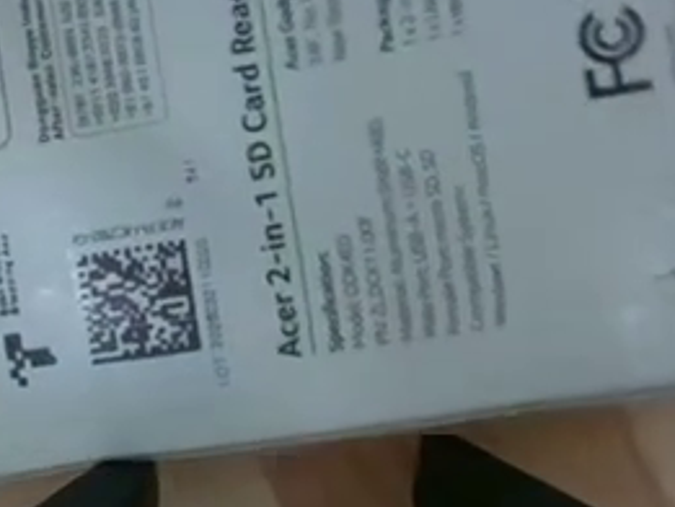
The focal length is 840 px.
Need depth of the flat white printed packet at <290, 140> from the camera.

roughly 9.1 cm

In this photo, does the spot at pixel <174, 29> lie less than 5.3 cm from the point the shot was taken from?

no

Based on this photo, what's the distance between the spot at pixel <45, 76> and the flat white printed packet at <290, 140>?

roughly 2.8 cm

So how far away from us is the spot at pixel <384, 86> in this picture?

roughly 9.1 cm

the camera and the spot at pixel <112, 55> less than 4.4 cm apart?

no

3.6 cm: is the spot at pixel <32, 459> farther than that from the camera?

yes

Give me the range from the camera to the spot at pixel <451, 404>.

roughly 8.9 cm

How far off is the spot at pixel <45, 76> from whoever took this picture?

roughly 9.1 cm

